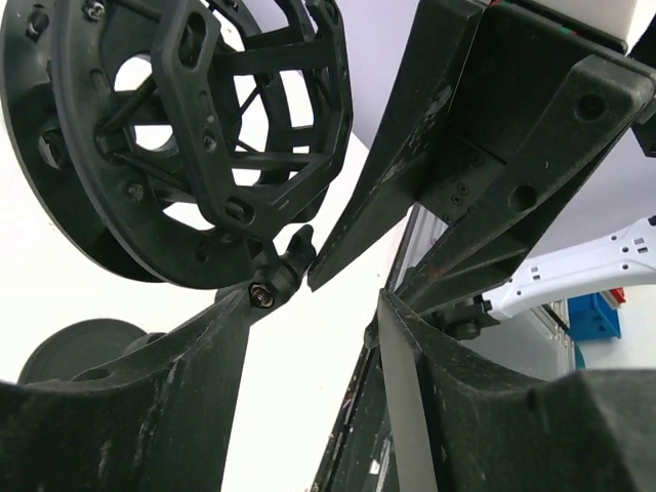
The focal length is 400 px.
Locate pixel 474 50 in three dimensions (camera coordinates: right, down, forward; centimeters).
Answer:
(5.3, -7.4, 14.7)

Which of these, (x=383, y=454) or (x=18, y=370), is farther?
(x=383, y=454)

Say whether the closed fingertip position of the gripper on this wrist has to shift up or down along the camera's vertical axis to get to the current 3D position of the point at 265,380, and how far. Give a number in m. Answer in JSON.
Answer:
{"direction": "down", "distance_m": 0.122}

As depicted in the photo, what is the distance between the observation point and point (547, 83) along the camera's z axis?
0.445 ft

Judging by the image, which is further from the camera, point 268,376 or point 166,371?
point 268,376

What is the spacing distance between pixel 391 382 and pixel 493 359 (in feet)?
2.332

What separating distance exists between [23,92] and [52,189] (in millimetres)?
27

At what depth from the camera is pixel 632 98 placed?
10.7cm

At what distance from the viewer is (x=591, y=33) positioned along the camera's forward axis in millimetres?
127

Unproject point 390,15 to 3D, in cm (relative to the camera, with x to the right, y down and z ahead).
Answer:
(9.3, -36.8, 62.4)

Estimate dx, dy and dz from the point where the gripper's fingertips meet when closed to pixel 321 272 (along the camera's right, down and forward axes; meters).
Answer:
(0.002, -0.010, 0.024)

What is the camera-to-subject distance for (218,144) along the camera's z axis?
0.355 feet

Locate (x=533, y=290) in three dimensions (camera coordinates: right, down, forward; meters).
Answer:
(0.238, 0.047, 0.469)

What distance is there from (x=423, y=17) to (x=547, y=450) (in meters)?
0.144

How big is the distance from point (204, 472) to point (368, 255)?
54.7 cm

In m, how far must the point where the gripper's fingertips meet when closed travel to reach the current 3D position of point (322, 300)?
0.384

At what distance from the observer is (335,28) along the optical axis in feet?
0.429

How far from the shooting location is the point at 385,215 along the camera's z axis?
0.615ft

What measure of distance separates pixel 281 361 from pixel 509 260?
0.331m

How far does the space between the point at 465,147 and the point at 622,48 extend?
62 mm

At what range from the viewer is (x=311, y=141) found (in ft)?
0.490

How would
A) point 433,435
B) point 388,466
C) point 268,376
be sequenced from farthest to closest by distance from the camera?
point 388,466
point 268,376
point 433,435

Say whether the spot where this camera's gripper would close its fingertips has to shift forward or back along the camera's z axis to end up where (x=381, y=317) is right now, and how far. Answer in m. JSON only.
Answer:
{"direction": "back", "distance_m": 0.023}

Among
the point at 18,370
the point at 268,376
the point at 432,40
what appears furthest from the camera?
the point at 268,376

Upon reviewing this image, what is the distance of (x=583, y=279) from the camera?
43.8cm

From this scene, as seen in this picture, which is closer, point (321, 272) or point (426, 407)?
point (426, 407)

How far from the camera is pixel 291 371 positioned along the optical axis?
18.14 inches
